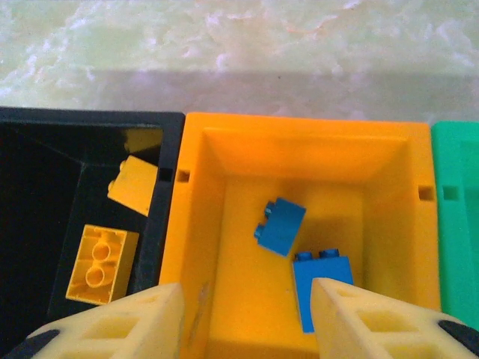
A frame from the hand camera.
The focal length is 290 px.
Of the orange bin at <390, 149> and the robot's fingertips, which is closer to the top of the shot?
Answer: The orange bin at <390, 149>
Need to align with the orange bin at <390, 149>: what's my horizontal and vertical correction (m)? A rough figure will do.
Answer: Right 0.07 m, up 0.02 m
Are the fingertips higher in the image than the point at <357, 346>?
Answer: Yes
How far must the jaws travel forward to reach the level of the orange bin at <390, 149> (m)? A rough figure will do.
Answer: 0.07 m
